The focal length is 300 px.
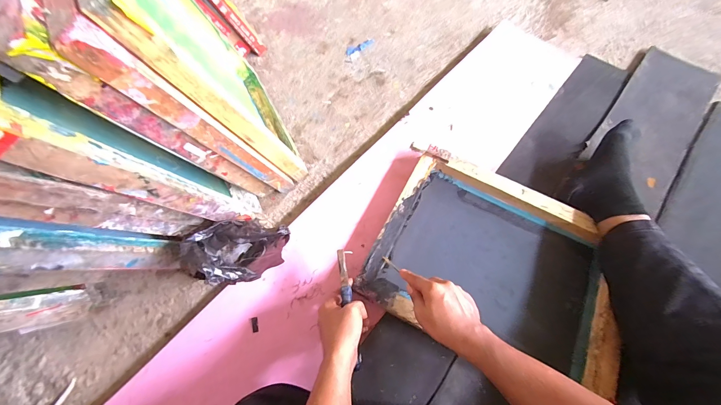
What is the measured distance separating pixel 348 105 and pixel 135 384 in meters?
0.73

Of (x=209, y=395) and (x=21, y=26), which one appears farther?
(x=209, y=395)

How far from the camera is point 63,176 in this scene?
0.33 m

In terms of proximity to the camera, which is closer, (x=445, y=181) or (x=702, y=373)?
(x=702, y=373)

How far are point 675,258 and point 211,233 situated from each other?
2.563ft

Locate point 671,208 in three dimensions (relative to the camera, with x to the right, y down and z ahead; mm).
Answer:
(675, 13, 658)

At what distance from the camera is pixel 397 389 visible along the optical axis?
53.2 centimetres

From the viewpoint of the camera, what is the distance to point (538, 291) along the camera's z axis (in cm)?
58.6

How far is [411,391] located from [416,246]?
0.27 metres

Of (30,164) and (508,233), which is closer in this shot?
(30,164)

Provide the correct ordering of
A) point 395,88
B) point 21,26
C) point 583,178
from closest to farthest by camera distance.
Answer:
point 21,26, point 583,178, point 395,88

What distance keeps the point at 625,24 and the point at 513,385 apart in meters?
1.14

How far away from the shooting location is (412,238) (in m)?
0.66

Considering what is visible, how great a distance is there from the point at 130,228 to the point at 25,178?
7.11 inches

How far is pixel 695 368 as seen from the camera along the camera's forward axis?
43.3 centimetres

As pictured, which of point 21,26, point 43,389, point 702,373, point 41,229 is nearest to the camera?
point 21,26

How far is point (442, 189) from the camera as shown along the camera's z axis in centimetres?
68.7

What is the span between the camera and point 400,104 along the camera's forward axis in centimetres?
80.8

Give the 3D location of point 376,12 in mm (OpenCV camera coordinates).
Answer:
(53, -611, 975)

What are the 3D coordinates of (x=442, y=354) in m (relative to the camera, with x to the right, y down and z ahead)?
(0.151, 0.278, 0.555)

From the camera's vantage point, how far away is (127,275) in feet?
1.97

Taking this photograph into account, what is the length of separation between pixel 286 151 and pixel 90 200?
327 millimetres

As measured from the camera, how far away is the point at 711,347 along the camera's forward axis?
1.375ft
